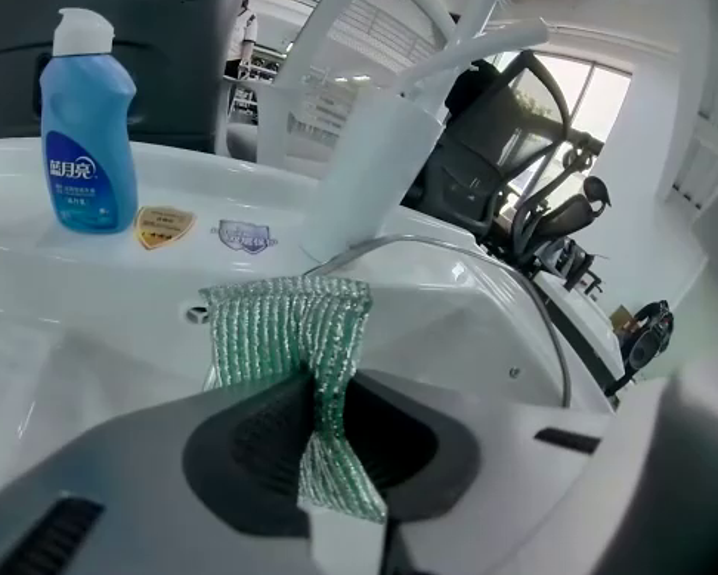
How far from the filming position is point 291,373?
9.7 cm

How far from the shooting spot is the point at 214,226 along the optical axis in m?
0.126

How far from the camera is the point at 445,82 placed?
10.2cm

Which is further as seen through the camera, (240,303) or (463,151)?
(463,151)

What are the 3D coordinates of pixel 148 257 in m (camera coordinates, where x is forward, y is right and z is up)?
(0.087, -0.112, 0.013)

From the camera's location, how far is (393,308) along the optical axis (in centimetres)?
19.7

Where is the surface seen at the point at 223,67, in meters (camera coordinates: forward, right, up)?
(0.236, -0.227, 0.392)

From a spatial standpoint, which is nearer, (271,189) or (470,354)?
(271,189)

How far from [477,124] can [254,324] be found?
77.8 centimetres

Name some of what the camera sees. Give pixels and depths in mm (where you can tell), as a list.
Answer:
- blue detergent bottle (86,152)
- cloth (290,327): 100 mm

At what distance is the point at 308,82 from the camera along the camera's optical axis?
1.079 feet

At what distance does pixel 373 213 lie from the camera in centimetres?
13.3

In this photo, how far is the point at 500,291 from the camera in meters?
0.266

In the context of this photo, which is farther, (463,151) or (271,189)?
(463,151)

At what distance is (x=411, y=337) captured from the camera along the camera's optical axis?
24.5cm

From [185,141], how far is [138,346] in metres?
0.356

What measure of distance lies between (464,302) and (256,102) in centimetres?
50.3

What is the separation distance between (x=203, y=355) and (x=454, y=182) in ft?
2.654
